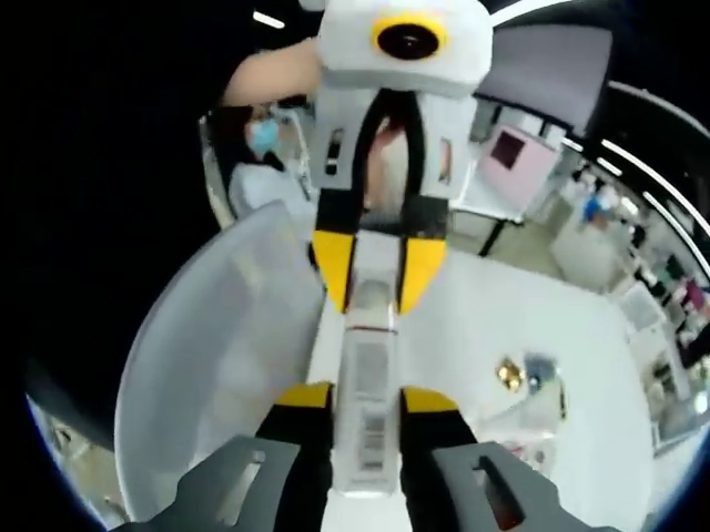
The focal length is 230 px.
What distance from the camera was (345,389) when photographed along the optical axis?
0.310 feet

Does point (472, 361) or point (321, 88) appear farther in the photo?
point (472, 361)

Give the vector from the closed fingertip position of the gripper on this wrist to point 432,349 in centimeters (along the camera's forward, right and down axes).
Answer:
(25.4, 9.8, 6.8)

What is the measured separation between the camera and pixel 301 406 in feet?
0.26

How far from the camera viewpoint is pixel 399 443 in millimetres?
77

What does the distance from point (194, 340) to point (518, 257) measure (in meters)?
2.60

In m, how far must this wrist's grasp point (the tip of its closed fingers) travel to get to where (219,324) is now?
0.20

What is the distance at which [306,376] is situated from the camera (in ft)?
1.07

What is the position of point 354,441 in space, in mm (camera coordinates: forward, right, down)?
(76, -6, 64)

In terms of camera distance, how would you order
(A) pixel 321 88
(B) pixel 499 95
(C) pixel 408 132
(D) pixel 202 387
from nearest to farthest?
1. (A) pixel 321 88
2. (C) pixel 408 132
3. (D) pixel 202 387
4. (B) pixel 499 95

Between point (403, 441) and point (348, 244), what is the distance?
0.10m

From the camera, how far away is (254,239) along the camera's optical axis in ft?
0.87

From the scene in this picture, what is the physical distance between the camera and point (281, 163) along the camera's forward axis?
24.73 inches

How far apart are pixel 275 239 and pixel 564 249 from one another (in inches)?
118.45

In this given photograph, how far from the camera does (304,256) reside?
0.37 m

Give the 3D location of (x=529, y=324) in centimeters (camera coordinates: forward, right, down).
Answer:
(46.8, 39.0, 11.2)

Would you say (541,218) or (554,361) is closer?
(554,361)

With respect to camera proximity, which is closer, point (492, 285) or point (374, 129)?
point (374, 129)

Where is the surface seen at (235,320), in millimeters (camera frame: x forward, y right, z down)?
(245, -157, 51)

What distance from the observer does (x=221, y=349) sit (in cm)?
21.7

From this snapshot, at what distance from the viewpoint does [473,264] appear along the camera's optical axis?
0.59 metres

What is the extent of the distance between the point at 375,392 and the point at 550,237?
12.463 ft

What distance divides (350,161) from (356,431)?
125 mm

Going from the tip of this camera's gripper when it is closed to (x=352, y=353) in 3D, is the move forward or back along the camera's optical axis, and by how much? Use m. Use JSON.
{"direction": "back", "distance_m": 0.022}

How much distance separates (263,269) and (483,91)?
2.830 ft

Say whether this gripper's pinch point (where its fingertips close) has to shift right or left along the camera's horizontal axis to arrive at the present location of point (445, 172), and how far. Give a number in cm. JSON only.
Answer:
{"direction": "right", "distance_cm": 2.9}

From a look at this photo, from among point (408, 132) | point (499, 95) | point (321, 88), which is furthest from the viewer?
point (499, 95)
